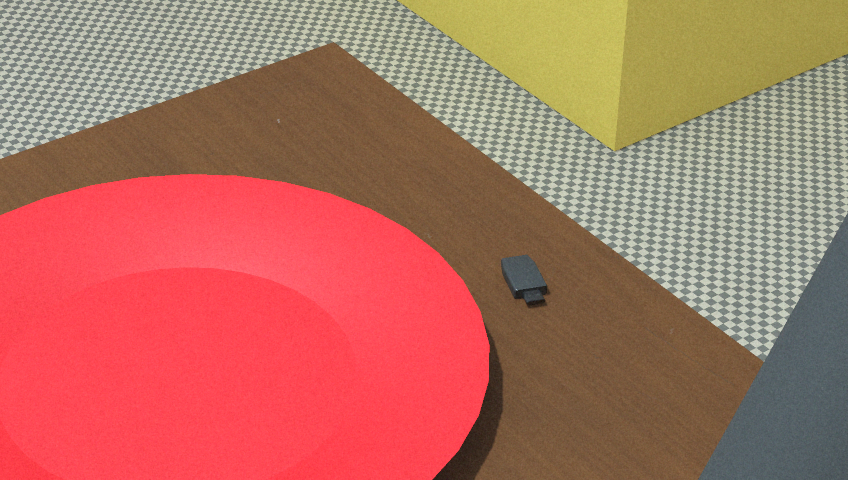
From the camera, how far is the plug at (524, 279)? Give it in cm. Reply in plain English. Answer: Seen from the camera, the plug at (524, 279) lies at a depth of 82.9 centimetres.
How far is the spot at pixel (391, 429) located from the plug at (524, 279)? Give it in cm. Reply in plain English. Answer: The real-world distance between the spot at pixel (391, 429) and the plug at (524, 279) is approximately 11.5 centimetres.
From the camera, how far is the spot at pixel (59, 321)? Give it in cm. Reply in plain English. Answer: Relative to the camera, the spot at pixel (59, 321) sits at a depth of 80.3 centimetres.
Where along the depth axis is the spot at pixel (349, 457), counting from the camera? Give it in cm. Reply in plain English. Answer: The spot at pixel (349, 457) lies at roughly 73.3 centimetres from the camera.
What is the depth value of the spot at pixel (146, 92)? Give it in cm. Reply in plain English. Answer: From where the picture was taken, the spot at pixel (146, 92) is about 266.4 centimetres away.
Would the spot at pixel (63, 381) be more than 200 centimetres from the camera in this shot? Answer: No.
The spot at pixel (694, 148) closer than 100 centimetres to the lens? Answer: No.
